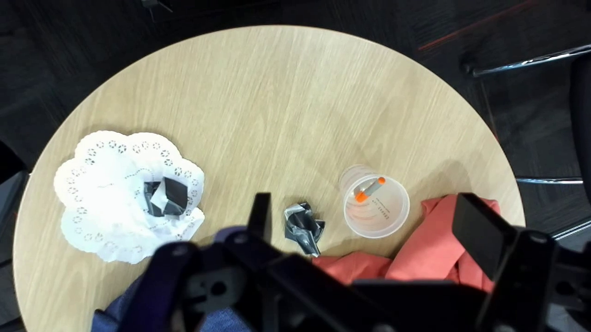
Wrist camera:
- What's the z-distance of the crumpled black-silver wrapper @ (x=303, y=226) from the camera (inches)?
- 21.4 in.
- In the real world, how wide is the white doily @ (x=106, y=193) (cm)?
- 22.3 cm.
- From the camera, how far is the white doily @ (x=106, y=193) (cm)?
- 53.6 cm.
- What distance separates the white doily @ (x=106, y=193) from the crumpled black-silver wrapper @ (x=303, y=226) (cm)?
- 31.7 cm.
